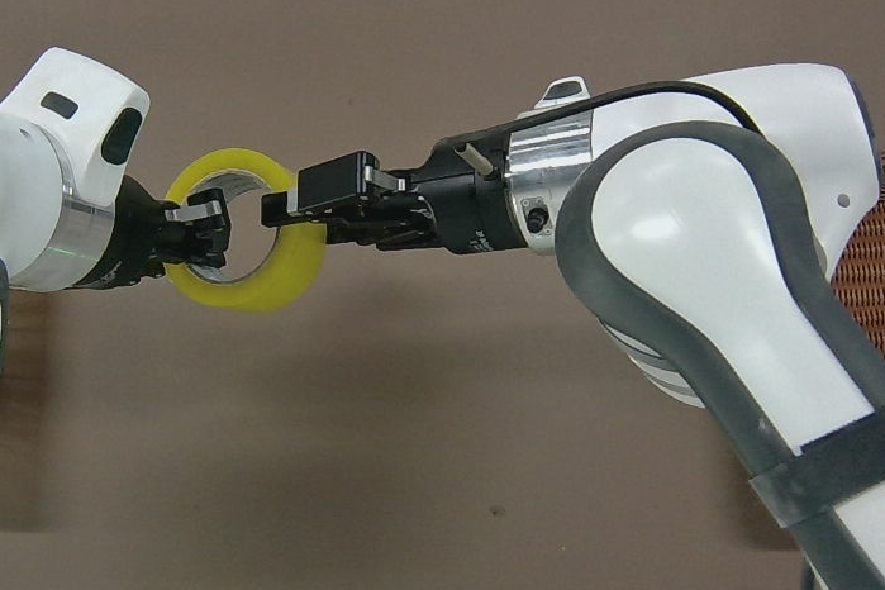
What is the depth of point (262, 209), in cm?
59.5
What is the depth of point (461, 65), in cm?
87.7
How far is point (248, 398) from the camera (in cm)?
84.4
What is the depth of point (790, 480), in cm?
31.3
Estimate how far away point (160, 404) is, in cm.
84.6
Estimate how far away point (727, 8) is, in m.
0.880
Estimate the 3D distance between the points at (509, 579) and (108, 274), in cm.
52.5
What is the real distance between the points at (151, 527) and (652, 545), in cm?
48.5
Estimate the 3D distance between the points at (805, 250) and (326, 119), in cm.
60.2
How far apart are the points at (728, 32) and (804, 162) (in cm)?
53.0
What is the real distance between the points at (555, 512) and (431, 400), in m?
0.161
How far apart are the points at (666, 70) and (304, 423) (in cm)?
50.9
